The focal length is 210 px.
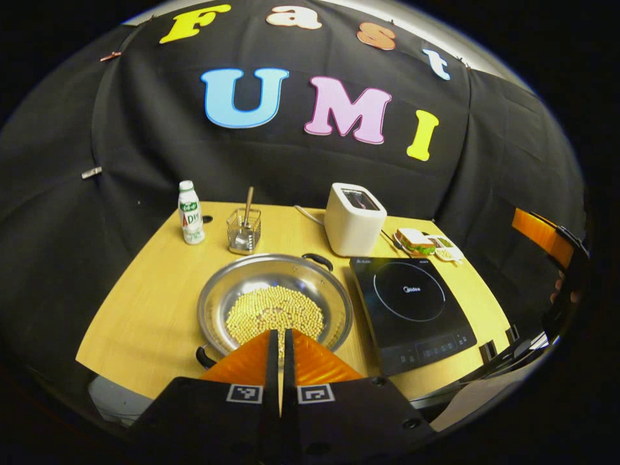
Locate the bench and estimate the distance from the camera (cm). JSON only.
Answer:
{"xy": [152, 310], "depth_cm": 31.9}

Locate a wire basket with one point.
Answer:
[243,230]

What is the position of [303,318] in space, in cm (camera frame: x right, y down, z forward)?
(-1.0, 18.9, 37.7)

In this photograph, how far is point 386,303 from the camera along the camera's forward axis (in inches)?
15.15

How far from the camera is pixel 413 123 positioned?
748 mm

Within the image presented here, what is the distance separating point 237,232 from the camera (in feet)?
1.70

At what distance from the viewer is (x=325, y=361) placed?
0.306 feet

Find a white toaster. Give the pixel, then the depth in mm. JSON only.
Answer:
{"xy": [353, 219], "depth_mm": 517}

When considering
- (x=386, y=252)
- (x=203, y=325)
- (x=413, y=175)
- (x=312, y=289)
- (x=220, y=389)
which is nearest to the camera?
(x=220, y=389)

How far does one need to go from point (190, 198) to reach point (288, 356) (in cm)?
50.5

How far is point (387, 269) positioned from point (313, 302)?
204 mm

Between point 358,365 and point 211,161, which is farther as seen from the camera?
point 211,161

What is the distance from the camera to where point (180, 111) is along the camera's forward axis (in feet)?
1.81

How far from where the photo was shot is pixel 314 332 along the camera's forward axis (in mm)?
349

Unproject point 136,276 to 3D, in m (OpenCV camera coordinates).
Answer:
(-0.428, 0.123, 0.378)

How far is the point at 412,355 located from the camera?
27.3 centimetres

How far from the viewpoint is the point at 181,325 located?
314 mm

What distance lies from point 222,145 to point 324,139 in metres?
0.41

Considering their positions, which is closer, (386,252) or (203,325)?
(203,325)

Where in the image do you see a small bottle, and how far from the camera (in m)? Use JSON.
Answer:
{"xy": [190, 220], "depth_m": 0.495}

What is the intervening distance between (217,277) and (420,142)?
1.03 metres

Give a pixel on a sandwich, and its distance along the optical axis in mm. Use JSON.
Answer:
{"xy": [416, 241], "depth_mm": 609}
